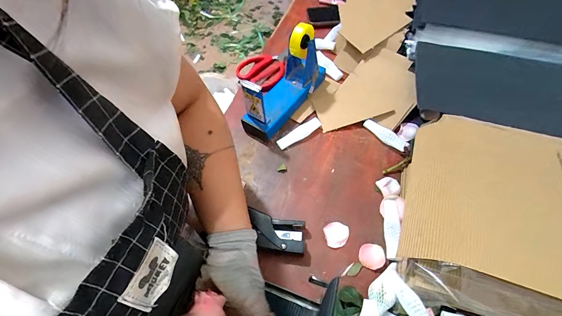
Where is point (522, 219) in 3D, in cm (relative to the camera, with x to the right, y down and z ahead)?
(41.9, 10.6, 49.5)

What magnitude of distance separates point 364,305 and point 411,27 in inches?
21.75

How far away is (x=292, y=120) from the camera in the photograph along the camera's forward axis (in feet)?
1.85

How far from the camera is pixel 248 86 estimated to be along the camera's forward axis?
45.6cm

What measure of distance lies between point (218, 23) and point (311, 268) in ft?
6.89

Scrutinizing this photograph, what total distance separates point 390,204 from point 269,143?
23.5 cm

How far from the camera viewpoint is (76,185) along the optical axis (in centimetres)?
16.6

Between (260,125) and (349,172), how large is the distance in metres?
0.18

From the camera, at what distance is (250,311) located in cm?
29.1

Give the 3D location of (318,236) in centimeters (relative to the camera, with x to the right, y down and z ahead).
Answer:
(5.8, 12.1, 43.7)

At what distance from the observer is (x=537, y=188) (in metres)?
0.45

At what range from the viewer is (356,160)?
0.51m

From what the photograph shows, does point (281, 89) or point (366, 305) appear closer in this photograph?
point (366, 305)

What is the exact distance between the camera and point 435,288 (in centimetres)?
34.4

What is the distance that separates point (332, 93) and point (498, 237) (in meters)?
0.41

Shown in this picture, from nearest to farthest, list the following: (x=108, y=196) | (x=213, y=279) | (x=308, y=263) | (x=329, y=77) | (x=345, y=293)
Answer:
(x=108, y=196), (x=213, y=279), (x=345, y=293), (x=308, y=263), (x=329, y=77)

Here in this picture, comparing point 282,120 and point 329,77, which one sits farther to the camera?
point 329,77

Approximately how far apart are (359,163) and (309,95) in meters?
0.18

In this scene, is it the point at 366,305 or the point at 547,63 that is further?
the point at 547,63

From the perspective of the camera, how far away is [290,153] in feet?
1.71

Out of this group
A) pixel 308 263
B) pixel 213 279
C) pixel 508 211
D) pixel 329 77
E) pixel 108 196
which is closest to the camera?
pixel 108 196

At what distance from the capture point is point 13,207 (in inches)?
5.49

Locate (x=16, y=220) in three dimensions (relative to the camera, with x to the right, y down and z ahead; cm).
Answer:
(-13.4, 3.2, 14.4)
